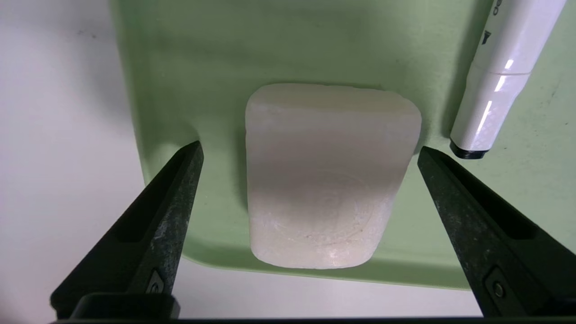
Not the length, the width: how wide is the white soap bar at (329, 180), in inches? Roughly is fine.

about 2 inches

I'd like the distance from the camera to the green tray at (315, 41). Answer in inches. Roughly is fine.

about 4 inches

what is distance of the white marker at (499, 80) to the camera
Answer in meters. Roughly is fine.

about 0.10 meters

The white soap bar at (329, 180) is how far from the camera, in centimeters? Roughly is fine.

about 11 centimeters

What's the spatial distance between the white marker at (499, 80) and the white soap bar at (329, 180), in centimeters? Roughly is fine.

about 7 centimeters

